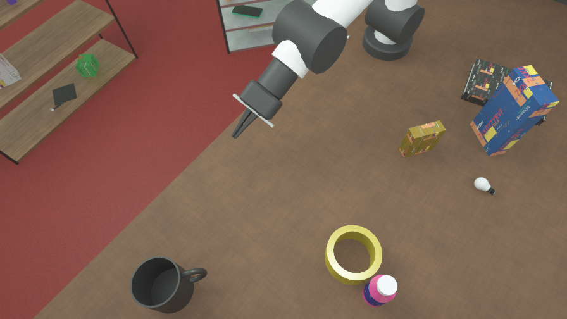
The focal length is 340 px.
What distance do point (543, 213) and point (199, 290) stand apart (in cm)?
70.6

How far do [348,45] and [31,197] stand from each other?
1.50 m

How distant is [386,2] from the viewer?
0.83 metres

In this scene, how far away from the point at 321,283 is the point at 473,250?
1.006ft

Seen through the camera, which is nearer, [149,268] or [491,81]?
[149,268]

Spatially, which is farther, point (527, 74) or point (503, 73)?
point (503, 73)

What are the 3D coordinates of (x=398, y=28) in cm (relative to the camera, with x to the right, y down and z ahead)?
(27.5, -31.3, 82.7)

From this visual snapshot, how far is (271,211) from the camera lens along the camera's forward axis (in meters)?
0.72

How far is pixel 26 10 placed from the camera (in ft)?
4.44

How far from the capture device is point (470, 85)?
83.9 cm

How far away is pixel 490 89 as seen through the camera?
0.83m

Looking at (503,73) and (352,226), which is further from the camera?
(503,73)

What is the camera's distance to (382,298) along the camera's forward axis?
1.833 feet

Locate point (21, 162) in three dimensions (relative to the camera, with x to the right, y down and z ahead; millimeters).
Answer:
(-1233, 16, 1622)

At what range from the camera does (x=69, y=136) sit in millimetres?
1690

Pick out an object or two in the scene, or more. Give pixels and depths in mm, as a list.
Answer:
- mug [162,283]: 652 mm
- bottle [380,290]: 546 mm
- box [421,138]: 715 mm

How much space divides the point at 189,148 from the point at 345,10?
117.1cm

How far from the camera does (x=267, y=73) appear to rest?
25.94 inches
